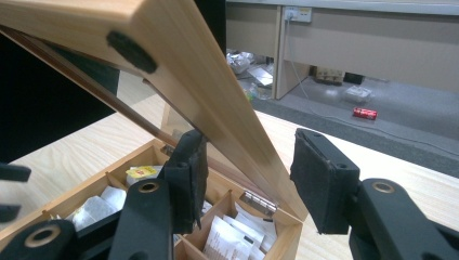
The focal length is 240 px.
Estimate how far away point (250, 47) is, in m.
1.80
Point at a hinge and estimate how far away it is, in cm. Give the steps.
Position in the image: (260, 204)
Opposite edges: (241, 195), (275, 212)
Span in the image = sqrt((275 - 241)^2 + (212 - 195)^2) = 38 px
Physical span: about 3.9 cm
Distance from the camera = focal length * physical span / span in the image = 240 * 3.9 / 38 = 24.6 cm
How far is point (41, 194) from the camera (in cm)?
36.5
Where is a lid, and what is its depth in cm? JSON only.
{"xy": [148, 35], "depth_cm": 4.5}
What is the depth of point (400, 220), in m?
0.05
